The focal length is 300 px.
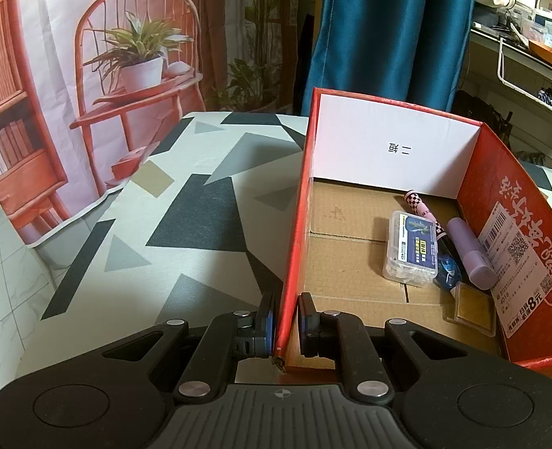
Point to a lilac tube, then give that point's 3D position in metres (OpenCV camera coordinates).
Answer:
[476, 252], at (0.194, 0.026, 0.247)

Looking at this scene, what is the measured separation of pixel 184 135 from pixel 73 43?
0.44 meters

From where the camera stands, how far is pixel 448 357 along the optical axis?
0.224ft

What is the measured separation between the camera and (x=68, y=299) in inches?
9.20

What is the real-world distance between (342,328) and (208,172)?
0.34m

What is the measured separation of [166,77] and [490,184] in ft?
2.74

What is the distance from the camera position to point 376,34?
1.845 feet

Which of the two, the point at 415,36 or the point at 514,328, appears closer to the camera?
the point at 514,328

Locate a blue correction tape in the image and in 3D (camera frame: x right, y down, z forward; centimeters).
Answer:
(449, 270), at (16.3, 4.3, 24.9)

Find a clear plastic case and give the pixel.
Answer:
(413, 248)

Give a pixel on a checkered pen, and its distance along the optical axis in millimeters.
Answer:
(421, 207), 321 millimeters

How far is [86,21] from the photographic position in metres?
0.49

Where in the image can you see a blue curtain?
(391,27)

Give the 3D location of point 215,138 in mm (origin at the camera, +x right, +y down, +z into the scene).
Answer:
(-96, -137, 463)

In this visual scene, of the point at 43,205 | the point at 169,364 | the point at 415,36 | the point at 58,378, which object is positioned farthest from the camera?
the point at 43,205

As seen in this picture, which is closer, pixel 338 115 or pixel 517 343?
pixel 517 343

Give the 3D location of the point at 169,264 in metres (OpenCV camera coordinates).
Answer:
(-0.103, 0.038, 0.278)

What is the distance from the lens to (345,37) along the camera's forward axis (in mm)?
579

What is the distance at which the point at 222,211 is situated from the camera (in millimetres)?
338

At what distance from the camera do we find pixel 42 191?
62.0 centimetres

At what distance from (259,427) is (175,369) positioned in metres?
0.04

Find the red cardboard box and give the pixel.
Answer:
(295, 238)

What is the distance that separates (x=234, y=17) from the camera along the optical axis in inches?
31.98
